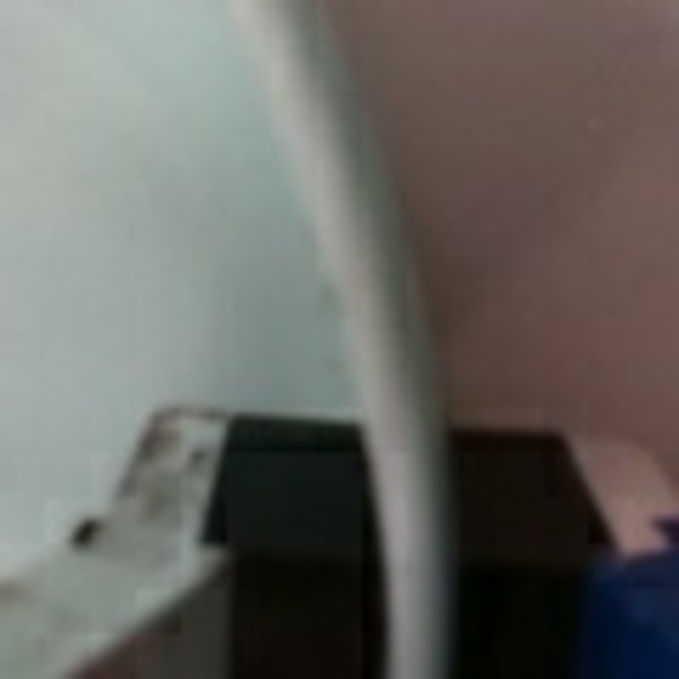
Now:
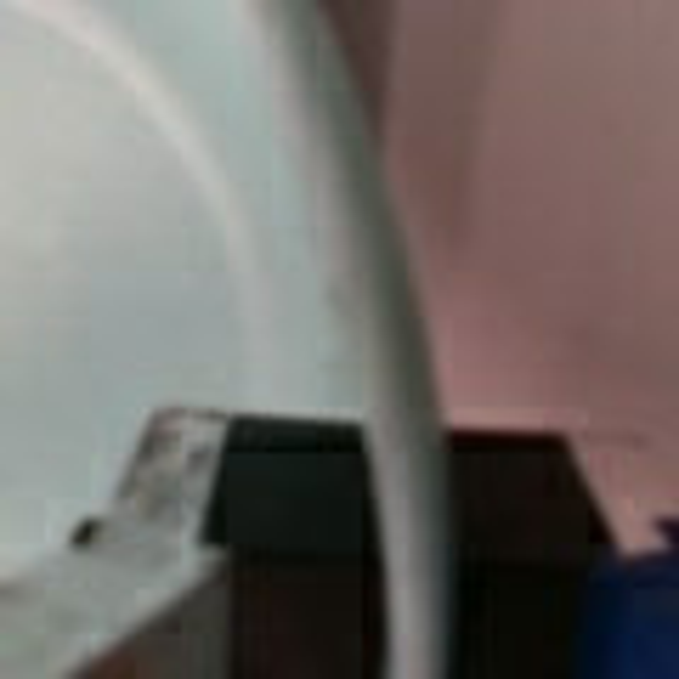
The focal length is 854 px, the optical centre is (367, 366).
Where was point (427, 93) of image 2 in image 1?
out of view
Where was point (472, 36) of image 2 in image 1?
out of view
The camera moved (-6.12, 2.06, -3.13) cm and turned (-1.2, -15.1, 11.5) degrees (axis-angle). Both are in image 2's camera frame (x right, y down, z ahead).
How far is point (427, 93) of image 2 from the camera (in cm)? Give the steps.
Same point in image 1: out of view, so can't triangulate
Depth ≈ 16.7 cm
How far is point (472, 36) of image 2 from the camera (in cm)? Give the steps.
Same point in image 1: out of view, so can't triangulate
Depth ≈ 16.1 cm
